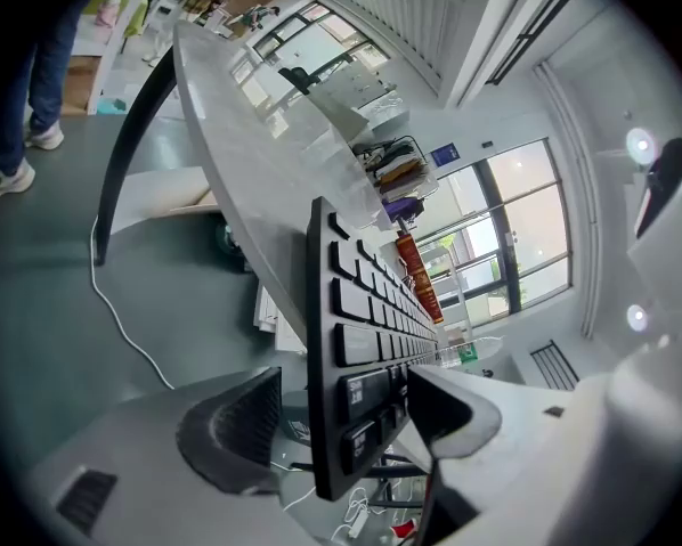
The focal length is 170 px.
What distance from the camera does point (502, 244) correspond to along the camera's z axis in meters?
2.63

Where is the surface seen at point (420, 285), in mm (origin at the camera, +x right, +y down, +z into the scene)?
(219, 33, 449)

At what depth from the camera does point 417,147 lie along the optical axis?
7.287ft

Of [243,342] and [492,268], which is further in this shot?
[492,268]

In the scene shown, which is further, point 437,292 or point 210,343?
point 437,292

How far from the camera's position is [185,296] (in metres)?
0.55

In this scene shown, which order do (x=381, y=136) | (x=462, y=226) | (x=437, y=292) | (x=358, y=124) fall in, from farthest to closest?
1. (x=462, y=226)
2. (x=381, y=136)
3. (x=358, y=124)
4. (x=437, y=292)

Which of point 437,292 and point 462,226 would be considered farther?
point 462,226

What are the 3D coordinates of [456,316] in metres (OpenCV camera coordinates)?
(1.041, 0.382, 1.342)

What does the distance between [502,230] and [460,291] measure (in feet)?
8.87

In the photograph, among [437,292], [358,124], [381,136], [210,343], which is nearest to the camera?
[210,343]

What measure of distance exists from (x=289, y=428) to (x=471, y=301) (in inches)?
162.62

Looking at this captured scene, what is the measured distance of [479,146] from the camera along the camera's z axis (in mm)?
2040

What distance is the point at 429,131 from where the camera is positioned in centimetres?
218.4

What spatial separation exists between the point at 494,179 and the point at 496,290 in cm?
228.7

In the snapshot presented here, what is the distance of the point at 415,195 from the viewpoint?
7.999 feet

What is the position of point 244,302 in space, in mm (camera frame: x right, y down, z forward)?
(-463, 138, 760)

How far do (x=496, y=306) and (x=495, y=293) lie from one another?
1.153 ft

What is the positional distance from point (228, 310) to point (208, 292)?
4.72 inches

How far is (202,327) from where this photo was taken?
0.57 meters

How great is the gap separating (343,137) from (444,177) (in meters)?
1.86

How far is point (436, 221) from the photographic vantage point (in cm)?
298.6

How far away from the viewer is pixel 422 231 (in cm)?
311.2
